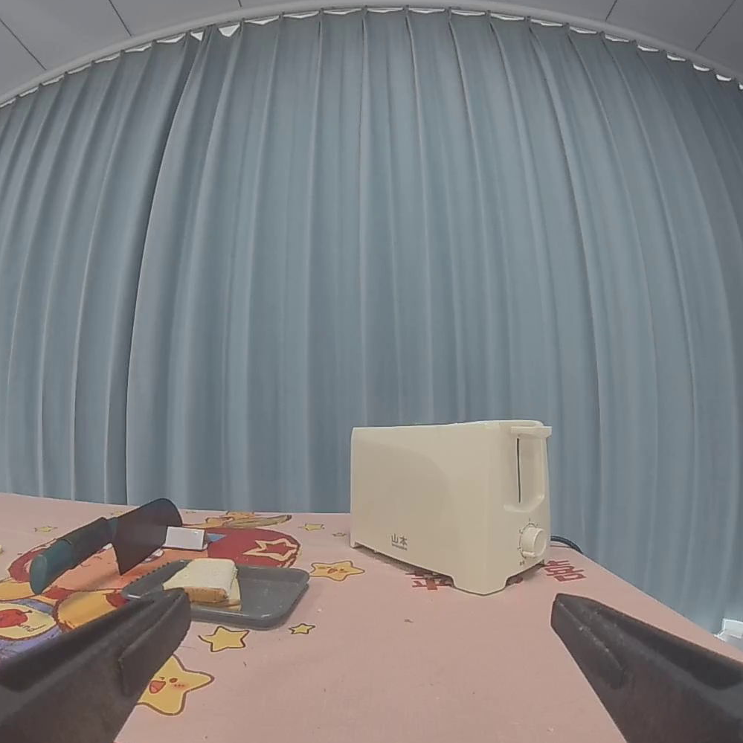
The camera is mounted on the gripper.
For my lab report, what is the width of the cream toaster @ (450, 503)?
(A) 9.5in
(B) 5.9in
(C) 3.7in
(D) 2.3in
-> (B)
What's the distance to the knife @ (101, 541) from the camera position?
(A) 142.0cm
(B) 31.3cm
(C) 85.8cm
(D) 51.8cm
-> (B)
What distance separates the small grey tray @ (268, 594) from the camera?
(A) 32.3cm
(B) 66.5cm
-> (A)
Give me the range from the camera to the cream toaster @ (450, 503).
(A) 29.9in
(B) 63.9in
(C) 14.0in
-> (C)
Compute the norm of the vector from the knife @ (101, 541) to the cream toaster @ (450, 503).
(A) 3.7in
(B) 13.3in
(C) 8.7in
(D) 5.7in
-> (B)
